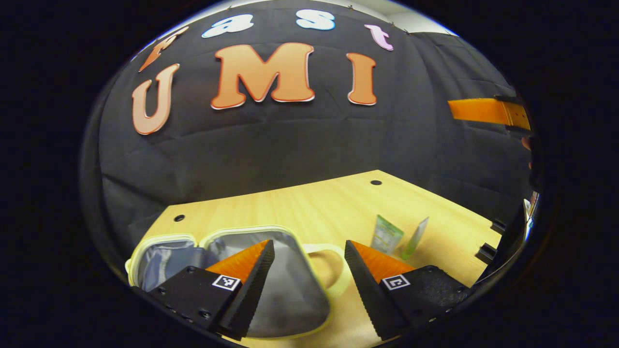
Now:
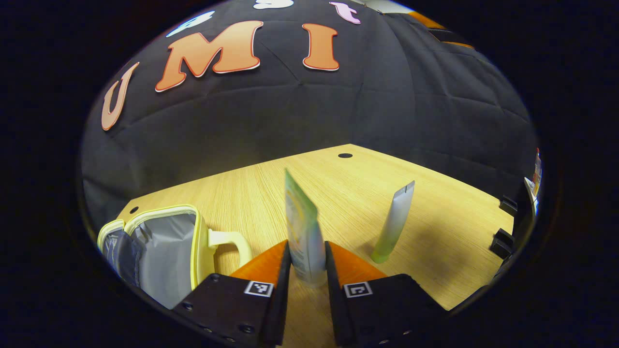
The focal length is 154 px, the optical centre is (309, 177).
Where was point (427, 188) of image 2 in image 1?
[437, 212]
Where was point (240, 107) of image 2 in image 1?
[295, 136]
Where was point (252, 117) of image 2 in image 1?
[304, 145]
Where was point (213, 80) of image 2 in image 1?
[271, 107]
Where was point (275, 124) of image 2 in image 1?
[322, 152]
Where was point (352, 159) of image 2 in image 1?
[382, 187]
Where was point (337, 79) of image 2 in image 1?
[374, 113]
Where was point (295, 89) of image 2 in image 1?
[341, 123]
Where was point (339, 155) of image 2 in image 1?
[371, 182]
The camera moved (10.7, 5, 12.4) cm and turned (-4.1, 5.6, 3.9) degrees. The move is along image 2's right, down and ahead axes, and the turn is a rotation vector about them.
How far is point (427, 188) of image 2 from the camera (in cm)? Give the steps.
In image 1: (437, 212)
Lens distortion: too large to triangulate
Depth by eye ≈ 30.5 cm
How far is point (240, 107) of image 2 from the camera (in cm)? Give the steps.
In image 1: (295, 136)
Lens distortion: too large to triangulate
Depth by eye ≈ 43.6 cm
